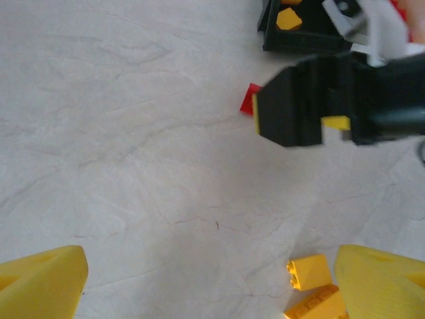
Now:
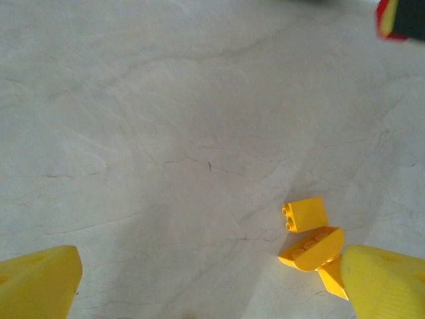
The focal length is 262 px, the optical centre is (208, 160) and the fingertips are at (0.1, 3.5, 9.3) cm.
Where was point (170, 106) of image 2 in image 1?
[182, 169]
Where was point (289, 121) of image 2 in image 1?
[292, 179]
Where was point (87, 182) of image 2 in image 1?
[108, 241]
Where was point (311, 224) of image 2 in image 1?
[315, 282]
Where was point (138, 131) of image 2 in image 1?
[153, 195]
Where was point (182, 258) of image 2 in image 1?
[192, 314]
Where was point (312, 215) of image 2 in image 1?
[315, 274]
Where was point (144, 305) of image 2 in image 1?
out of view
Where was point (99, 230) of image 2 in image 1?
[118, 286]
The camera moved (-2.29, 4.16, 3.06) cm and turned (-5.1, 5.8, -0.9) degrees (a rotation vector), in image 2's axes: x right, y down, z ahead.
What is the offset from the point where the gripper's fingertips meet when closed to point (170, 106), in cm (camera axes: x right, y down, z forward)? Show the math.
Same point in image 1: (182, 169)
Lens distortion: small
Without the rotation = (182, 169) rotated by (5.1, -5.8, 0.9) degrees = (155, 145)
Disparity in y = 145 − 106 = 39 px
Pixels from centre = 145 − 160 = -15 px
Depth = (focal length × move down − pixels from centre × move ahead) / disparity = (262 × 4.16 − (-15) × 3.06) / 39 = (1089.92 − (-45.9)) / 39 = 1135.82 / 39 = 29.1 cm
Right of the camera = (x − centre x) × depth / focal length = (170 − 208) × 29.1 / 262 = -4.2 cm
Down from the camera = (y − centre y) × depth / focal length = (106 − 160) × 29.1 / 262 = -6.0 cm
Offset = (right, down, depth) − fingertips = (-4.2, -6.0, 29.1) − (0.1, 3.5, 9.3) = (-4.3, -9.5, 19.8) cm
Would closing now pinch that exact spot? no
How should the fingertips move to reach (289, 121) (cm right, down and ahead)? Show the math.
Same point in image 1: (292, 179)
Lens distortion: small
Without the rotation = (292, 179) rotated by (5.1, -5.8, 0.9) degrees = (263, 157)
Disparity in y = 157 − 121 = 36 px
Pixels from centre = 157 − 160 = -3 px
Depth = (focal length × move down − pixels from centre × move ahead) / disparity = (262 × 4.16 − (-3) × 3.06) / 36 = (1089.92 − (-9.18)) / 36 = 1099.1 / 36 = 30.5 cm
Right of the camera = (x − centre x) × depth / focal length = (289 − 208) × 30.5 / 262 = 9.4 cm
Down from the camera = (y − centre y) × depth / focal length = (121 − 160) × 30.5 / 262 = -4.5 cm
Offset = (right, down, depth) − fingertips = (9.4, -4.5, 30.5) − (0.1, 3.5, 9.3) = (9.3, -8.0, 21.2) cm
Would closing now pinch that exact spot? no
